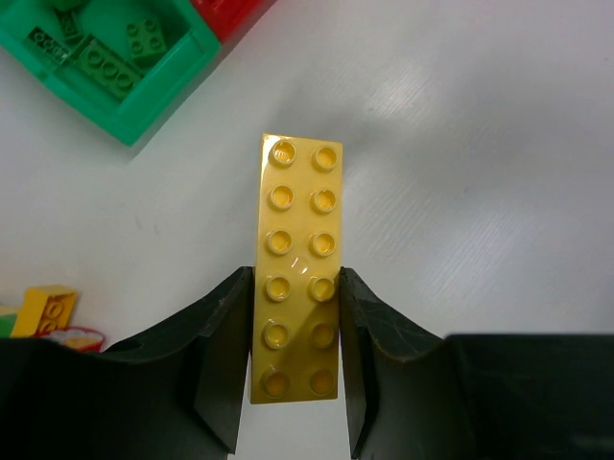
- Give me the depth of point (109, 151). Tell me briefly.
- Estimated at 34.2 cm.
- Depth to point (325, 429), please. Tell me briefly.
- About 35.7 cm from the camera.
- Who's farther from the camera here, point (572, 150) or point (359, 353)? Tell me briefly.
- Looks like point (572, 150).
- Find the depth of point (162, 240). Answer in a sentence.
- It's roughly 34.6 cm from the lens.
- Does the gap between the lens and point (302, 430) exceed 10 cm?
- Yes
- Checking: how far is point (96, 209) from my camera right now? Tell me briefly.
- About 34.1 cm from the camera.
